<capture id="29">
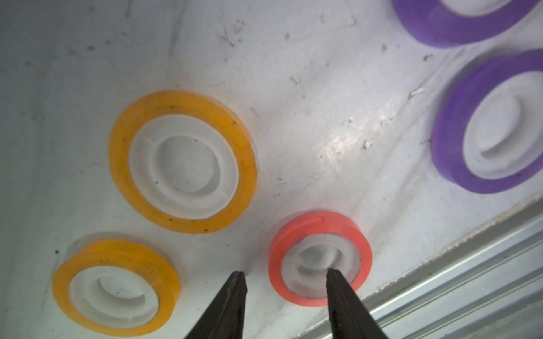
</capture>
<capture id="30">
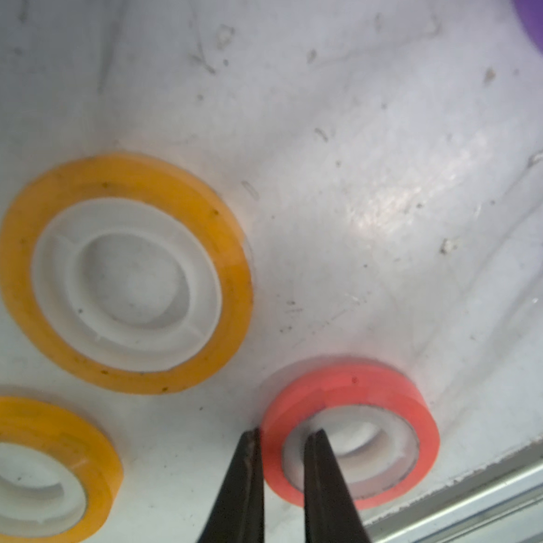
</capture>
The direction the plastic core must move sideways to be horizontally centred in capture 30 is right.
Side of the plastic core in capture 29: right.
